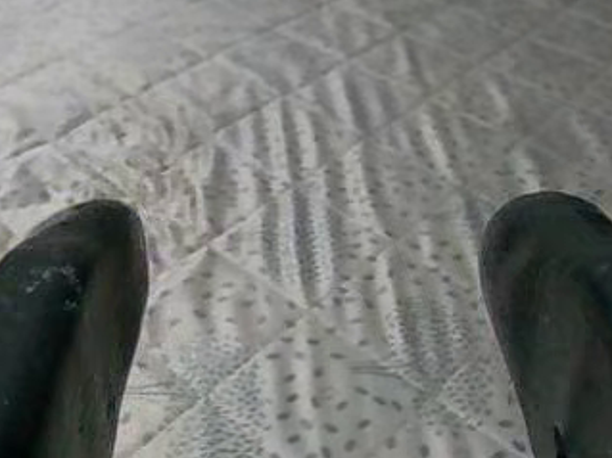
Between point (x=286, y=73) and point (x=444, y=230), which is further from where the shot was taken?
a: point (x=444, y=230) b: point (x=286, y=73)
b
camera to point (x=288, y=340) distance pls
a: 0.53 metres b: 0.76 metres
a
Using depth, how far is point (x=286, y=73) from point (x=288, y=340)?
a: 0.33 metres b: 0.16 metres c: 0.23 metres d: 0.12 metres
a
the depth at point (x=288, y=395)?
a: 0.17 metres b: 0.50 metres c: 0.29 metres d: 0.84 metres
b
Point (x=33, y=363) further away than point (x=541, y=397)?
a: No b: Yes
a
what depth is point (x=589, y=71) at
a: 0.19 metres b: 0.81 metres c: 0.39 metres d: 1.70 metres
b
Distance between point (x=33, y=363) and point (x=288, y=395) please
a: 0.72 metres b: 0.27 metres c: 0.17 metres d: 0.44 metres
d
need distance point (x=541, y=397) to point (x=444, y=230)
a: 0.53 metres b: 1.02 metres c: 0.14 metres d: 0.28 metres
a
